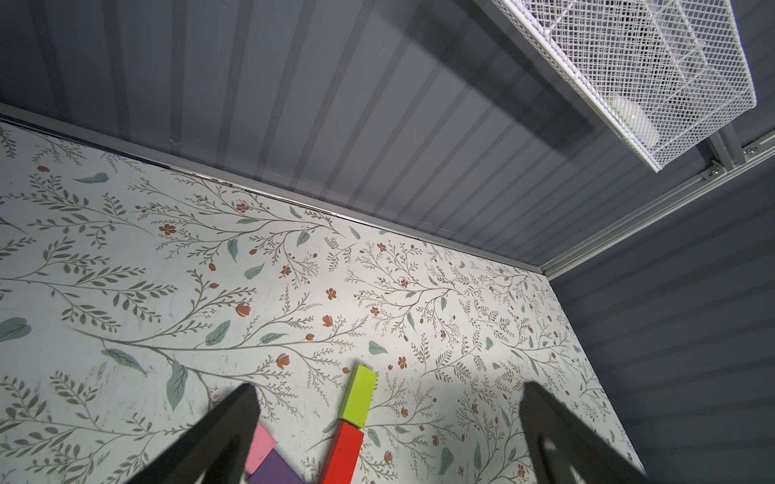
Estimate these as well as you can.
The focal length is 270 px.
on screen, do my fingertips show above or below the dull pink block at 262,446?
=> above
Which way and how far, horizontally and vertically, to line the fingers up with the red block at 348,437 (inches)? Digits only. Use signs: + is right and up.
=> (-1.7, -8.9)
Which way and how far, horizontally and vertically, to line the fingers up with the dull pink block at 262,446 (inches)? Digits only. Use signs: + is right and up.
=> (-4.6, -7.4)
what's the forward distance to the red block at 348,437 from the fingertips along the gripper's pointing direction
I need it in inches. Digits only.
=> 4.4
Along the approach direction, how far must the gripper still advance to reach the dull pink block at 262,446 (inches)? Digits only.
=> 3.3
